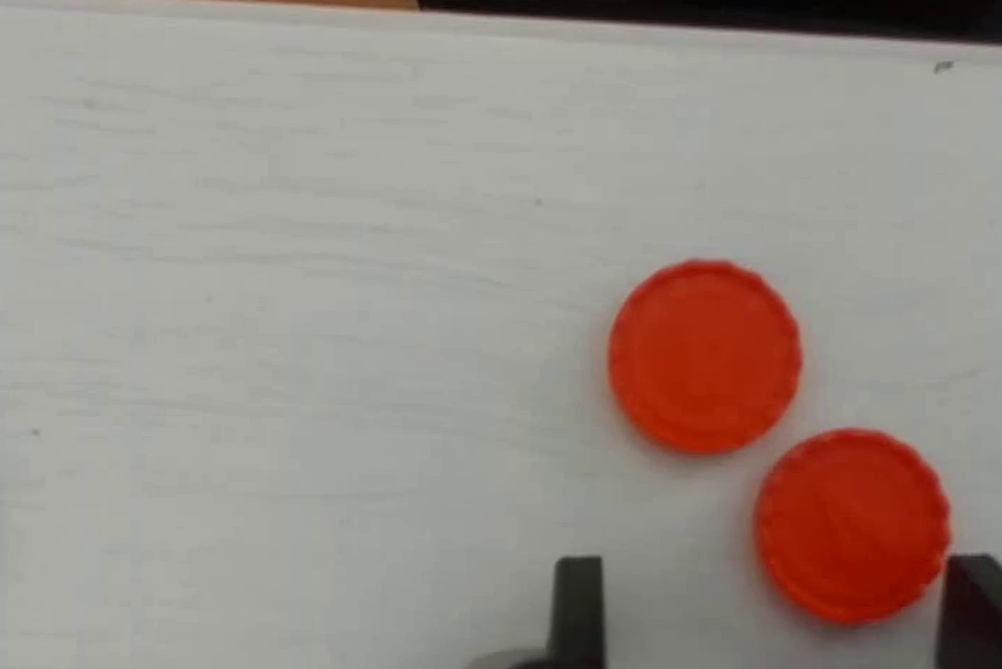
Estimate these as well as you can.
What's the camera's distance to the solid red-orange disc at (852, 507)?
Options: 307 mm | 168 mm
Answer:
168 mm
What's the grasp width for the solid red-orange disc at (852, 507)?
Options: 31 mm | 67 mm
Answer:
31 mm
